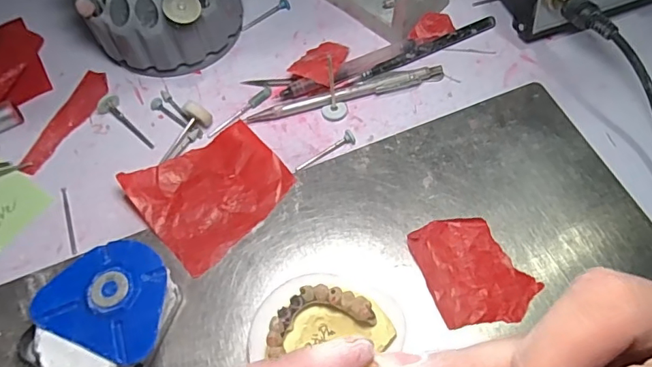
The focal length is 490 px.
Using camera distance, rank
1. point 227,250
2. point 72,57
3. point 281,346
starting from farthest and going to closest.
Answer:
point 72,57, point 227,250, point 281,346

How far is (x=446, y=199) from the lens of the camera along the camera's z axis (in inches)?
11.87

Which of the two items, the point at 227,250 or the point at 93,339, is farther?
the point at 227,250

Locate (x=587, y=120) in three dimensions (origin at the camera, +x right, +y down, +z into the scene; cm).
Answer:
(18.2, -4.4, 32.6)

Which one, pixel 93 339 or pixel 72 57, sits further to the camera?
pixel 72 57

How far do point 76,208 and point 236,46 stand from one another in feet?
0.50

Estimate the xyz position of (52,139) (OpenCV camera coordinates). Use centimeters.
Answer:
(-17.5, -3.0, 33.1)

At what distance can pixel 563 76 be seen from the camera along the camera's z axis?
34.2 cm

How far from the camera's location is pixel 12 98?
33.1 centimetres

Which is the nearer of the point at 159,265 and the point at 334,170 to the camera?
the point at 159,265

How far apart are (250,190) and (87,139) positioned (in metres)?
0.12

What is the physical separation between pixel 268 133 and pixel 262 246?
0.08 m

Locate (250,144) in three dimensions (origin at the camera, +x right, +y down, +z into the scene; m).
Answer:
(-0.047, -0.026, 0.314)

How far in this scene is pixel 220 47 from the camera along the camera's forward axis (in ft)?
1.13

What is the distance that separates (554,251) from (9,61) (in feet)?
1.22

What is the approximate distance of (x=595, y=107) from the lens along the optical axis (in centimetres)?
33.0

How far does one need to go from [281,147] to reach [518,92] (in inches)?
6.68

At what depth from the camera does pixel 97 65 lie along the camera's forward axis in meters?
0.36

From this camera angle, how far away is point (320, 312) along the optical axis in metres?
0.25

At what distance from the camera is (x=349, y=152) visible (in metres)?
0.32

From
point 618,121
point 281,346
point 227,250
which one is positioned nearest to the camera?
point 281,346

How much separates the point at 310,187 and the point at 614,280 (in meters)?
0.21

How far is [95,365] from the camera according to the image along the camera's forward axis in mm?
243
